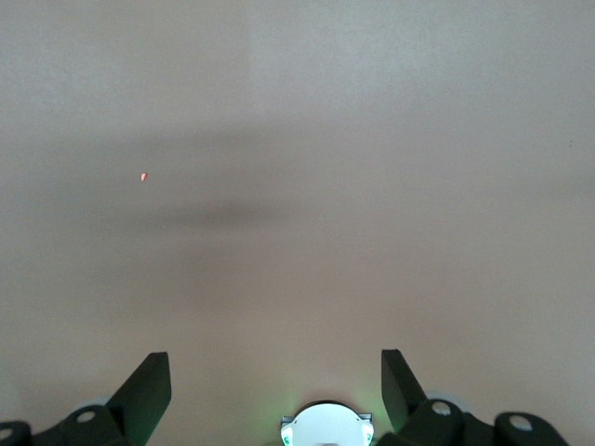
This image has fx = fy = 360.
- Which of the surface at <408, 75> and the surface at <510, 356> is the camera farther from?
[A] the surface at <510, 356>
[B] the surface at <408, 75>
- A
- How far away from the viewer does the surface at <276, 240> sit?
[A] 59.3 centimetres
[B] 35.0 centimetres
[C] 169.7 centimetres
[D] 100.3 centimetres
- A
- Quick one: depth of the surface at <191, 231>?
[A] 281.2 centimetres
[B] 58.8 centimetres
[C] 128.6 centimetres
- B
- which is deeper the surface at <99, 373> or the surface at <443, 121>
[A] the surface at <443, 121>
[B] the surface at <99, 373>
- B
